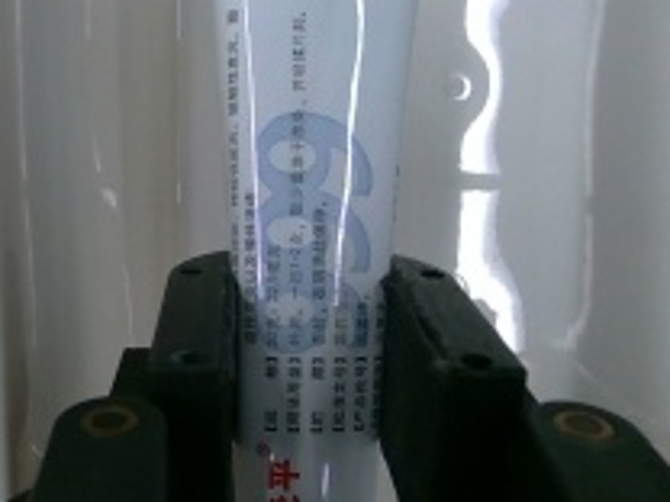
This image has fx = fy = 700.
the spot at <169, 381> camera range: 73 mm
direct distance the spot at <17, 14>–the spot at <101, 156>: 44 mm
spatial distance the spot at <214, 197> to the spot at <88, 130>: 39 mm
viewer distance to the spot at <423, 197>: 203 mm
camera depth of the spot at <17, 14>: 178 mm
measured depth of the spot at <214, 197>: 192 mm
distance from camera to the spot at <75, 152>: 185 mm
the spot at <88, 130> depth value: 185 mm
